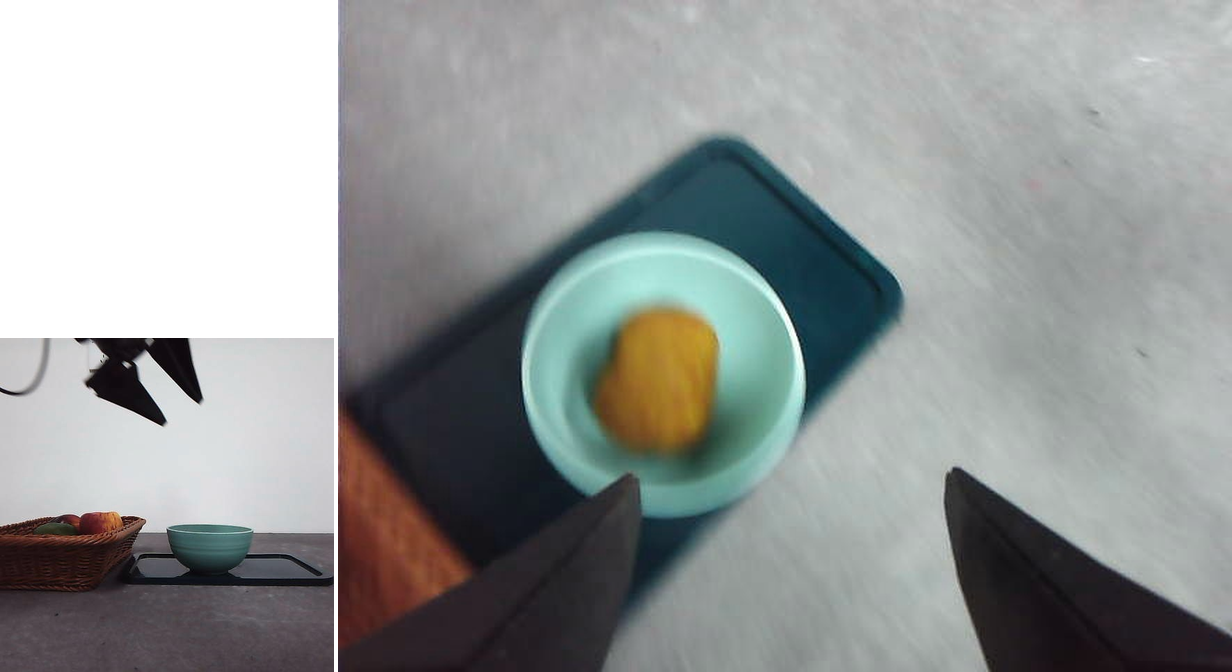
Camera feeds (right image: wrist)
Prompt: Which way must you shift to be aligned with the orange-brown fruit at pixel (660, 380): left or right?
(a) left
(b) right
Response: (a) left

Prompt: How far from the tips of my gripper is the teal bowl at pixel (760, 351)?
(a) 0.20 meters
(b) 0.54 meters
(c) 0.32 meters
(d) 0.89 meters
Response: (a) 0.20 meters

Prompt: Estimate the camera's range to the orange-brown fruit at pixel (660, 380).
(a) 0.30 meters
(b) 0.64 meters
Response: (a) 0.30 meters

